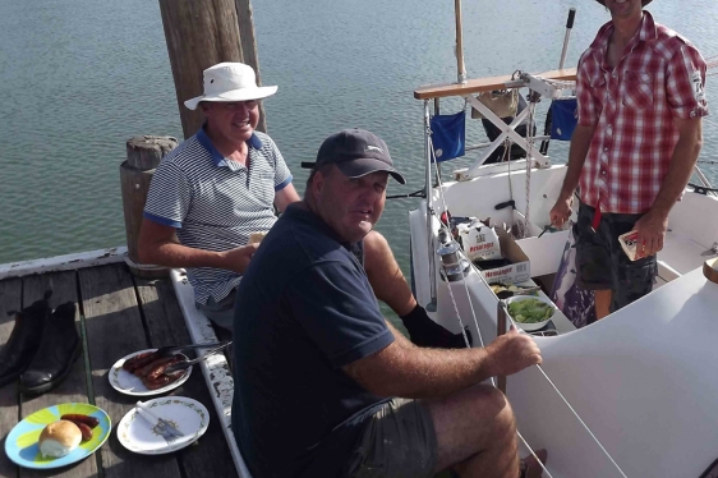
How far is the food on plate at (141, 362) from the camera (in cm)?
324.8
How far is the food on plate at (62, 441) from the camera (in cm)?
274.4
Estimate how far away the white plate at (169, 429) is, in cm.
291.2
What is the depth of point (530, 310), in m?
3.934
